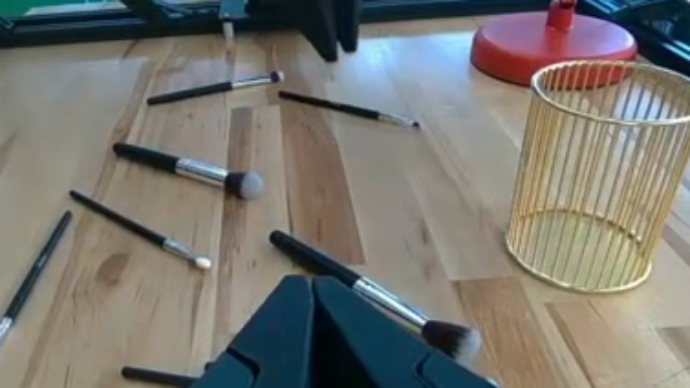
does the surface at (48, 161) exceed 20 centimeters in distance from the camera Yes
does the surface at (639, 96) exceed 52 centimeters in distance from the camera No
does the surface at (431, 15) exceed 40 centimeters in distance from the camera Yes
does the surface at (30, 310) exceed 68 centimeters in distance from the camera No
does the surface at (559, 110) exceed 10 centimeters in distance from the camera Yes
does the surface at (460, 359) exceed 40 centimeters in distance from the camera No
